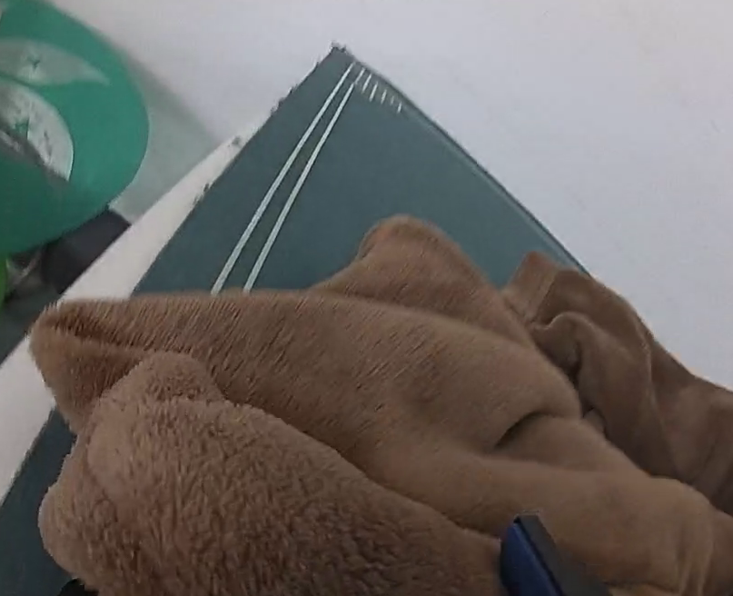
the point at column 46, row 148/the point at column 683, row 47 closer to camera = The point at column 46, row 148.
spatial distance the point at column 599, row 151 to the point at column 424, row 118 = 22.1 cm.
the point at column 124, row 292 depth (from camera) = 19.2 cm.
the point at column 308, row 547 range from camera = 8.3 cm.
